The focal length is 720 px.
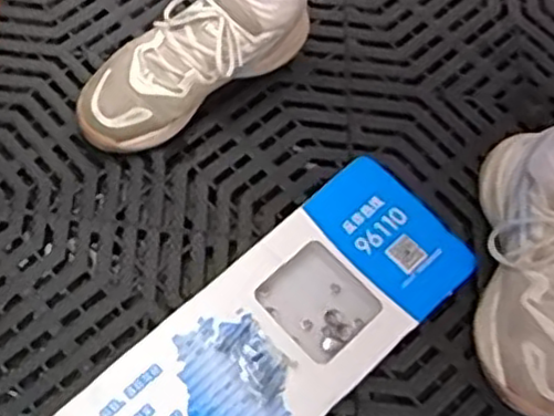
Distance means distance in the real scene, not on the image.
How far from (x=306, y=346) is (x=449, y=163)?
259mm

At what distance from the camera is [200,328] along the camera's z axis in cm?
64.1

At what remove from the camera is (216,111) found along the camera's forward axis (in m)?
0.777

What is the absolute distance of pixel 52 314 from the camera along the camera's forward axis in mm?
639

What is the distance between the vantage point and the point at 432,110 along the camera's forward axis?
85.1 centimetres

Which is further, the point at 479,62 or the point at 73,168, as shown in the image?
the point at 479,62

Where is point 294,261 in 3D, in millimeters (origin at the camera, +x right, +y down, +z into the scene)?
(12, 51, 708)

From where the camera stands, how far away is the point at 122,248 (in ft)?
2.250

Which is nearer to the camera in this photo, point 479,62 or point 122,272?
point 122,272

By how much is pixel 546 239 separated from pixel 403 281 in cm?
11.8

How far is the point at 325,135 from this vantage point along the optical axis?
0.797 m

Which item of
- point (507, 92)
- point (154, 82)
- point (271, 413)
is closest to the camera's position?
point (271, 413)

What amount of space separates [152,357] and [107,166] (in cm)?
20.9

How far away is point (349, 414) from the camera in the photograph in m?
0.685

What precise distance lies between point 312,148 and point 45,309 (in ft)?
1.059

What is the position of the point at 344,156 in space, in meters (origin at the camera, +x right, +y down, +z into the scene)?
(0.061, -0.052, 0.788)

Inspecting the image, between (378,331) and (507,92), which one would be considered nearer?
(378,331)

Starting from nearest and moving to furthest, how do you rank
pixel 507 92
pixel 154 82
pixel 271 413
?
pixel 271 413 < pixel 154 82 < pixel 507 92

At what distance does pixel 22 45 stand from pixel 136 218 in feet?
0.771

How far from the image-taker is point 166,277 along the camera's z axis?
68.6 centimetres

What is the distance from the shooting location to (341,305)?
0.710 m

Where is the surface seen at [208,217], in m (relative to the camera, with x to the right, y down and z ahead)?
(-0.069, 0.009, 0.724)

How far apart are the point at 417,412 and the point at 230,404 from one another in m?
0.177
